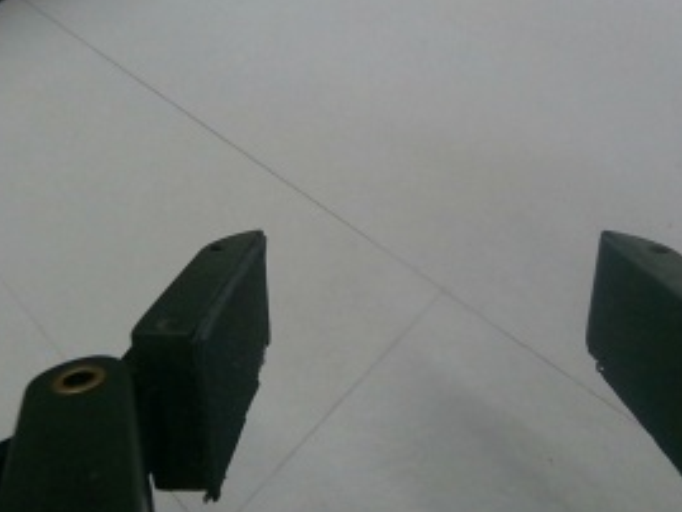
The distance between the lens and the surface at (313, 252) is 18.3 cm.
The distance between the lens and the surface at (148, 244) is 19.6 cm.
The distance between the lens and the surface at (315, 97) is 22.5 cm.
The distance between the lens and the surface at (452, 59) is 22.5 cm.
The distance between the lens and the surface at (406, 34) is 23.9 cm.
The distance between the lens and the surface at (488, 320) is 16.0 cm.
